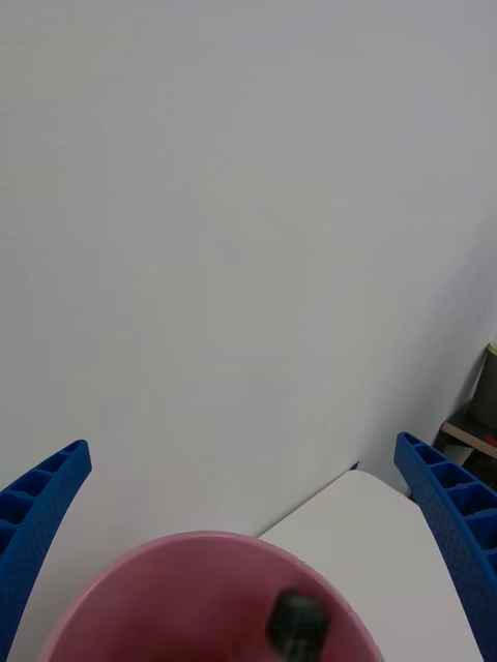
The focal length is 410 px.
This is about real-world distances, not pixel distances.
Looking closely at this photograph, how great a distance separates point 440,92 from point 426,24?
82 millimetres

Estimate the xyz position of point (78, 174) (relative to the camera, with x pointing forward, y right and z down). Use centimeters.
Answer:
(20.0, -8.4, -7.9)

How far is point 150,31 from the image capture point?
19.8 cm

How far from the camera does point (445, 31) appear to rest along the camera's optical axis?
0.384 meters

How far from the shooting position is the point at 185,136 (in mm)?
234

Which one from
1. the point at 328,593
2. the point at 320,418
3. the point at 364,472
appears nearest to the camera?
the point at 328,593

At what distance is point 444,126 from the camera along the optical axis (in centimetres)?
46.0

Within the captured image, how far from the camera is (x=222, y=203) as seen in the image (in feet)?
0.892

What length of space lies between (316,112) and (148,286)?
0.183 metres

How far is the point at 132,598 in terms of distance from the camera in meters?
0.232

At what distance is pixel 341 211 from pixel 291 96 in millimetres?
124

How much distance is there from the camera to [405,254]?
52.3 cm

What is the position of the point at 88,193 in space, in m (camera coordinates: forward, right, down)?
(0.208, -0.081, -0.071)

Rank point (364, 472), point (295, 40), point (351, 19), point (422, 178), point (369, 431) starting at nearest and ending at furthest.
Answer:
point (295, 40), point (351, 19), point (422, 178), point (369, 431), point (364, 472)

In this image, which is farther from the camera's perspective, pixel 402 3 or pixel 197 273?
pixel 402 3

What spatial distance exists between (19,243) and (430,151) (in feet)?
1.460

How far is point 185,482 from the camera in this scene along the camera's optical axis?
37.0 cm

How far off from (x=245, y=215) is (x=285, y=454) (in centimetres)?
31.6

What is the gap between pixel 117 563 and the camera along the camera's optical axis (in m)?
0.221

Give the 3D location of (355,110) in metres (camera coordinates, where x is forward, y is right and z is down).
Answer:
(0.333, 0.089, -0.184)

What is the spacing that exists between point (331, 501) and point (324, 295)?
14.61 inches

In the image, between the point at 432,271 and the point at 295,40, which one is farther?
the point at 432,271

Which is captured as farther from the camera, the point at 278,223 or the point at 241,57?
the point at 278,223
